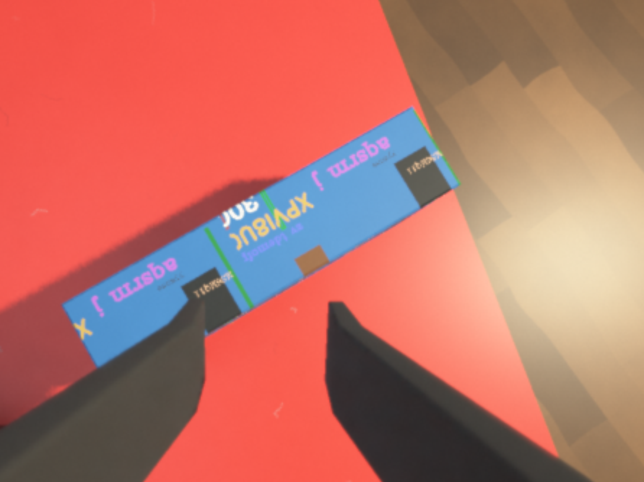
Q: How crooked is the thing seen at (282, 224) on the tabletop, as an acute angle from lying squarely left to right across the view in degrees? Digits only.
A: 31
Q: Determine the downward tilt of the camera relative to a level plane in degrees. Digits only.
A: 78
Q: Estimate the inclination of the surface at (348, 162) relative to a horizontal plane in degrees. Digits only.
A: 0
